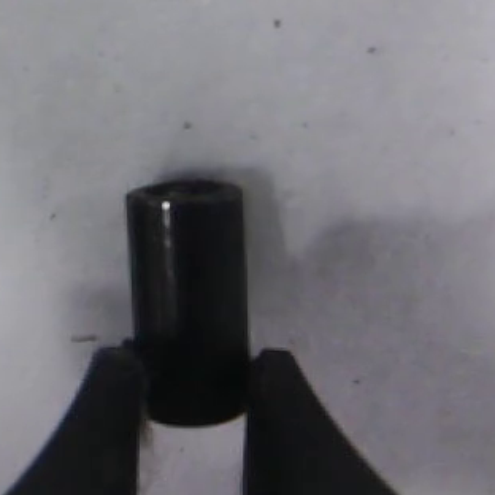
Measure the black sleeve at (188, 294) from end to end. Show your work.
Actual size ≈ 3.6 cm
Endpoints: (183, 180), (195, 425)
Size in the image = sqrt((195 - 183)^2 + (425 - 180)^2) = 245 px
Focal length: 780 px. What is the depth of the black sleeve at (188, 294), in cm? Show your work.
Depth = focal length * actual size / size in the image = 780 * 3.6 / 245 = 11.5 cm
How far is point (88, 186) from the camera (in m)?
0.124
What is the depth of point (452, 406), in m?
0.134
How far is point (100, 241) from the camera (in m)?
0.129
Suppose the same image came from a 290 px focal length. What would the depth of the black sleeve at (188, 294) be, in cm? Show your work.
Depth = focal length * actual size / size in the image = 290 * 3.6 / 245 = 4.3 cm
